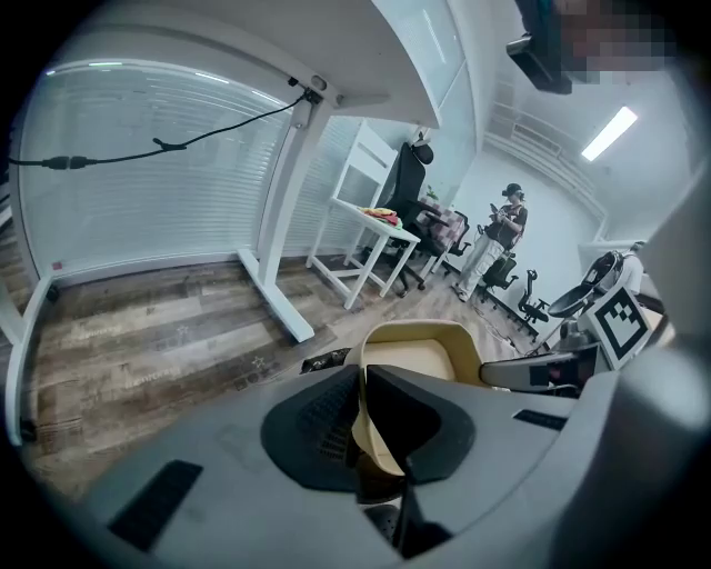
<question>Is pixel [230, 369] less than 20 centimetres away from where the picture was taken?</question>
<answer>No</answer>
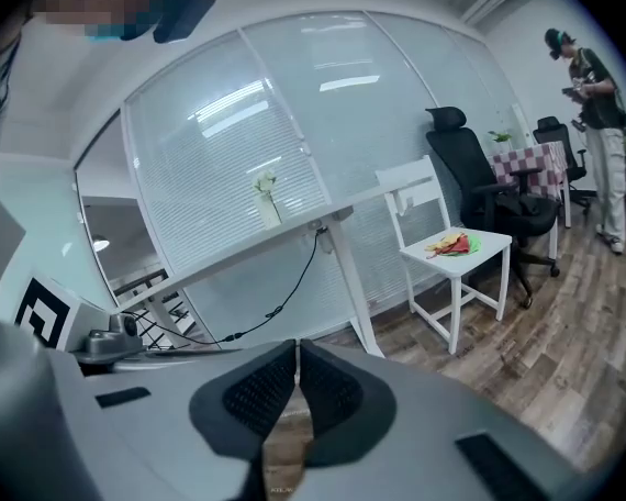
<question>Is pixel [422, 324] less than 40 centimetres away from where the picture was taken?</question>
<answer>No</answer>
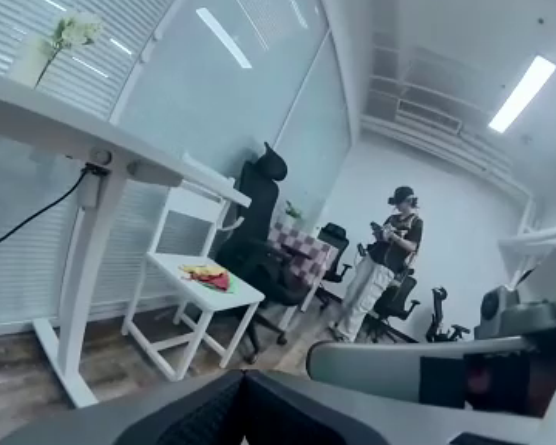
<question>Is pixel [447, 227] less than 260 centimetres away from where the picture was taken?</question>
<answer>No</answer>
